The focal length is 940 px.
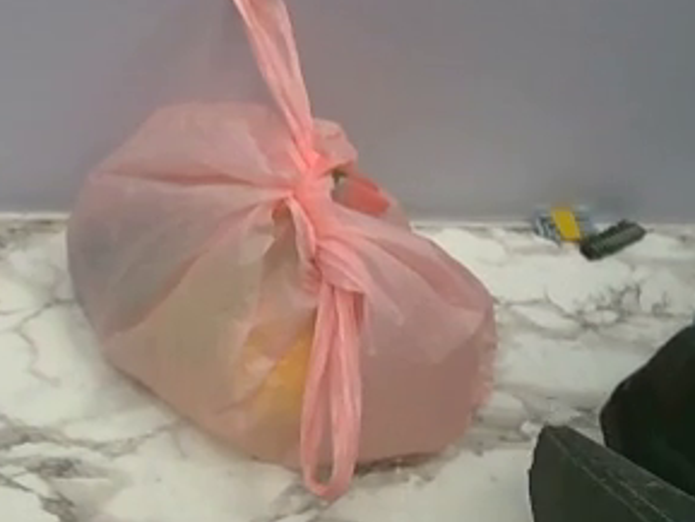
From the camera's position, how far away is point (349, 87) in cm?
70.6

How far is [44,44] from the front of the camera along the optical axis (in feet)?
2.011

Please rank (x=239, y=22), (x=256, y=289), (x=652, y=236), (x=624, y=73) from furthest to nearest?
1. (x=652, y=236)
2. (x=624, y=73)
3. (x=239, y=22)
4. (x=256, y=289)

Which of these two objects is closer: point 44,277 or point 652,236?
point 44,277

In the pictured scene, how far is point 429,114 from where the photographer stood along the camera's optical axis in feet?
2.438

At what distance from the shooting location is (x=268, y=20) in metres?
0.614

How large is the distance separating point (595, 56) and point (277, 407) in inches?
15.22

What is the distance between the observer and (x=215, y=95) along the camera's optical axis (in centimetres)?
67.6

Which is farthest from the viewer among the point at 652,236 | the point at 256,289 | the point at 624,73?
the point at 652,236

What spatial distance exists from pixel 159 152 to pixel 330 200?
0.375 feet

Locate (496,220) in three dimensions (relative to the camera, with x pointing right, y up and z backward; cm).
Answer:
(12.9, 3.5, -84.0)

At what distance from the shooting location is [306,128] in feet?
1.925

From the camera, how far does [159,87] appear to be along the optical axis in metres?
0.661

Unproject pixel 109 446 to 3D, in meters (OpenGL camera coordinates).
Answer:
(-0.146, -0.113, -0.564)

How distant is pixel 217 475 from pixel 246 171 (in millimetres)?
185

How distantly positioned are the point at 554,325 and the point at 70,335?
1.221ft

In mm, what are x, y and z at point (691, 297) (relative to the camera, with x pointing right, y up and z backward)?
(294, -32, -827)

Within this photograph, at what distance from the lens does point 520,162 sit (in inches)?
31.74

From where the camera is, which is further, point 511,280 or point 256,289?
point 511,280

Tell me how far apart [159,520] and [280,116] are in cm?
25.7

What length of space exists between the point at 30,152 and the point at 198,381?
229mm

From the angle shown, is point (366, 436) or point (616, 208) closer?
point (366, 436)

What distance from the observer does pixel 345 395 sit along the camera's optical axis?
51.5 centimetres
